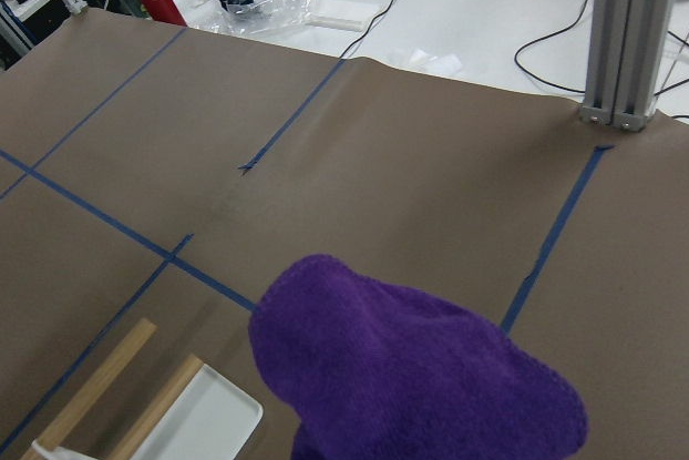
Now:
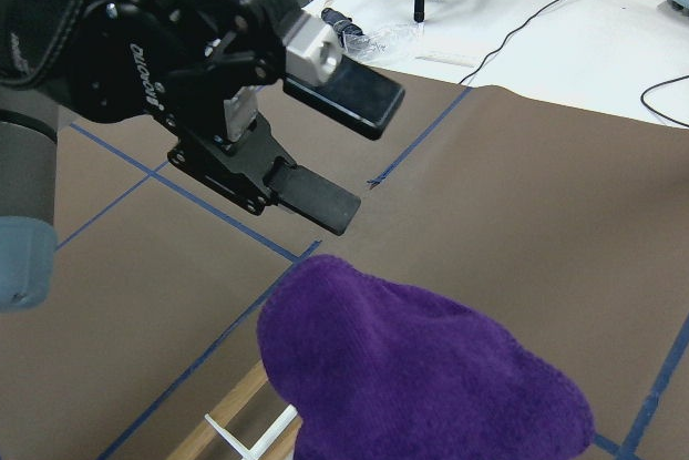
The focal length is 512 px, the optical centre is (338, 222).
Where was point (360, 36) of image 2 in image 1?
[248, 4]
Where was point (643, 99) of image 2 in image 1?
[516, 58]
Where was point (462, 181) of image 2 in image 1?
[329, 161]
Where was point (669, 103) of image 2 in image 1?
[541, 62]
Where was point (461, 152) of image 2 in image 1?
[330, 130]
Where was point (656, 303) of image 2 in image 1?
[492, 276]
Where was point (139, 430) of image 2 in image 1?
[12, 446]
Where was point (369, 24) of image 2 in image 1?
out of view
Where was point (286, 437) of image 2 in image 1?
[116, 454]
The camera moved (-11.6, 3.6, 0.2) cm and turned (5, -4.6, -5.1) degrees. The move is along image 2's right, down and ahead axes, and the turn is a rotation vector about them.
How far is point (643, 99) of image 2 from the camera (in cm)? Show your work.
Match in image 1: (516, 58)
Lens distortion: small
With the camera's turn undone = (516, 58) rotated by (-5, 4.6, 5.1) degrees = (571, 120)
Parallax in x = 571 - 643 = -72 px
Pixels from centre = 571 - 338 = 233 px
Depth = (focal length * move right - pixels from centre * move ahead) / parallax = (512 * (-11.6) - 233 * 0.2) / (-72) = (-5939.2 - 46.6) / (-72) = -5985.8 / (-72) = 83.1 cm
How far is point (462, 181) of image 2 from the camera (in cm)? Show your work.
Match in image 1: (329, 161)
Lens distortion: small
With the camera's turn undone = (329, 161) rotated by (-5, 4.6, 5.1) degrees = (374, 207)
Parallax in x = 374 - 462 = -88 px
Pixels from centre = 374 - 338 = 36 px
Depth = (focal length * move right - pixels from centre * move ahead) / parallax = (512 * (-11.6) - 36 * 0.2) / (-88) = (-5939.2 - 7.2) / (-88) = -5946.4 / (-88) = 67.6 cm
